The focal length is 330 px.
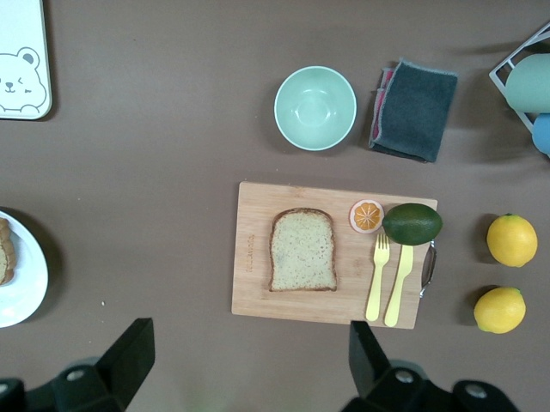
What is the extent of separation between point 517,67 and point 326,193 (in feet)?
1.080

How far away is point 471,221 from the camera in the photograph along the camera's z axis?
0.568 m

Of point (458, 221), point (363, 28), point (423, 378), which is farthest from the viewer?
point (458, 221)

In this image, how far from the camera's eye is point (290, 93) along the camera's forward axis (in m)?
0.510

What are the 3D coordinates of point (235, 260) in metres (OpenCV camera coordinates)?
(-0.073, 0.092, 0.578)

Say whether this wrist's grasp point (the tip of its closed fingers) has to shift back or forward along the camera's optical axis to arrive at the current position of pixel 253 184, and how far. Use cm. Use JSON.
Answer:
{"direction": "forward", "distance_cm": 38.8}

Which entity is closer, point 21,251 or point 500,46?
point 500,46

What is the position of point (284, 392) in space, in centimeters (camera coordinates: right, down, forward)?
(1.3, 35.8, 63.8)

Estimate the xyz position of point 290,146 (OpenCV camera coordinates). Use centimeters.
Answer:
(2.1, -10.1, 55.0)

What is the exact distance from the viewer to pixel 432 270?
0.581 meters

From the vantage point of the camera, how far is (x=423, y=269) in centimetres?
57.7

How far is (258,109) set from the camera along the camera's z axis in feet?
1.774

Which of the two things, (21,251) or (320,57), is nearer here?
(320,57)

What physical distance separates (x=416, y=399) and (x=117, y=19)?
0.624 metres

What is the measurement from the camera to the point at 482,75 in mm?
523

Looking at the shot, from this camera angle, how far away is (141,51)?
52.7 centimetres

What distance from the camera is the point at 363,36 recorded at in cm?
51.7

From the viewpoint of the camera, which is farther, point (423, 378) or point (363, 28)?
point (363, 28)

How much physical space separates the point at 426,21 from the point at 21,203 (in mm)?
740

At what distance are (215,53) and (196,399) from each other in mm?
635

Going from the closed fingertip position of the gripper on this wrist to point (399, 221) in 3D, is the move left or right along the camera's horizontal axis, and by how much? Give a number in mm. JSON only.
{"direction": "right", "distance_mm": 196}

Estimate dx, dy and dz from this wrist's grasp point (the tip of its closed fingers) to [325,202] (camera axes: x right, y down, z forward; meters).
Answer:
(0.090, -0.068, 0.389)

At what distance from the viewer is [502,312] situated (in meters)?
0.540

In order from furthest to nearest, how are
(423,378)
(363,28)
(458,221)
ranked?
(458,221)
(363,28)
(423,378)

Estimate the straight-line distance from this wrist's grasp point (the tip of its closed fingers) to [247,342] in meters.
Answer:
0.497

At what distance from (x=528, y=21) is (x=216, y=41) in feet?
1.584

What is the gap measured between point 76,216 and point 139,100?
0.234m
